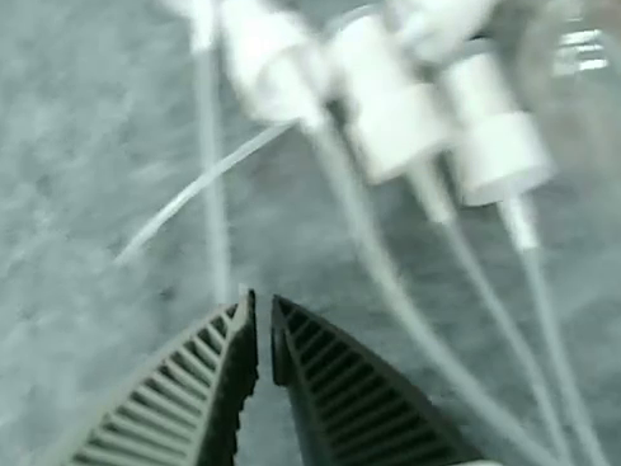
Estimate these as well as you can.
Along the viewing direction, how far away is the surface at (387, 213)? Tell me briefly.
Somewhere near 0.149m.
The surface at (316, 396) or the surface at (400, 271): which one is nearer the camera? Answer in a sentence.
It's the surface at (316, 396).
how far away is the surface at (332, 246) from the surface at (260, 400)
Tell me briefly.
Straight line: 0.042m.
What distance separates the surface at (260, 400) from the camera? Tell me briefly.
Close to 0.140m.
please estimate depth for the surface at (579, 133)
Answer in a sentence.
It's roughly 0.149m from the lens.
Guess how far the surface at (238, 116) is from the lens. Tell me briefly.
Around 0.159m.
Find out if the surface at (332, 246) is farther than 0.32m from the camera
No
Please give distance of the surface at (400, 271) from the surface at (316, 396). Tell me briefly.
Estimated: 0.054m.
